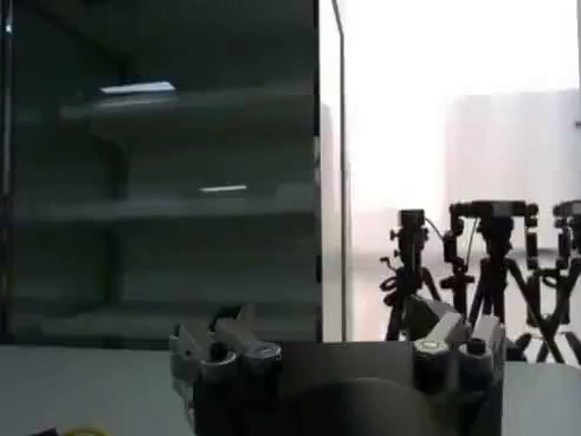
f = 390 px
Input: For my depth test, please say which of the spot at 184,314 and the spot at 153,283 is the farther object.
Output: The spot at 153,283.
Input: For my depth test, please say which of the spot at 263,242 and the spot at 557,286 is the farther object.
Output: The spot at 263,242.
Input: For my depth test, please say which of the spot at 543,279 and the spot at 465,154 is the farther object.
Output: The spot at 465,154.
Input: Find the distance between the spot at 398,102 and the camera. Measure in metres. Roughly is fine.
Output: 1.6 meters.
